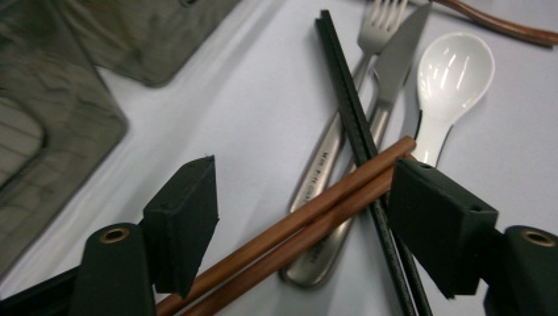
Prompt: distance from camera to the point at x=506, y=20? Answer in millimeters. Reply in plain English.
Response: The depth of the point at x=506, y=20 is 232 millimeters.

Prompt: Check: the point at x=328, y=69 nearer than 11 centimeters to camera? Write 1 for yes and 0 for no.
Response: 0

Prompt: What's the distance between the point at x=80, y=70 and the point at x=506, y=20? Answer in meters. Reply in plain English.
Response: The real-world distance between the point at x=80, y=70 and the point at x=506, y=20 is approximately 0.300 meters.

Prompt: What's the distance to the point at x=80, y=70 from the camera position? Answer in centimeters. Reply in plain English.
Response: The point at x=80, y=70 is at a depth of 11.1 centimeters.

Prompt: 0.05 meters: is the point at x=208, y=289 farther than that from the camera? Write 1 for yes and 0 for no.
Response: 1

